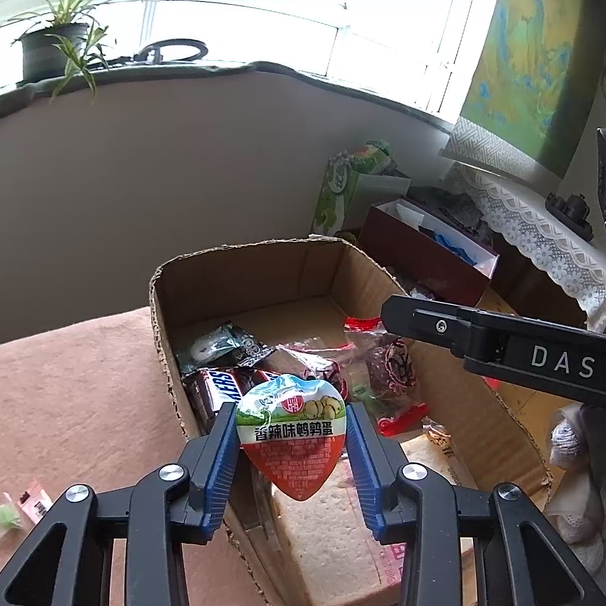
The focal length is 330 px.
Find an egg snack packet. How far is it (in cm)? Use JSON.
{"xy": [294, 446], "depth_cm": 11.1}
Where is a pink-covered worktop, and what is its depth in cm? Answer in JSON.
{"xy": [36, 388], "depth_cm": 18.1}
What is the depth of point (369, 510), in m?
0.075
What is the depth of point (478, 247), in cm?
70.4
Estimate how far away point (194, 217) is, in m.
0.669
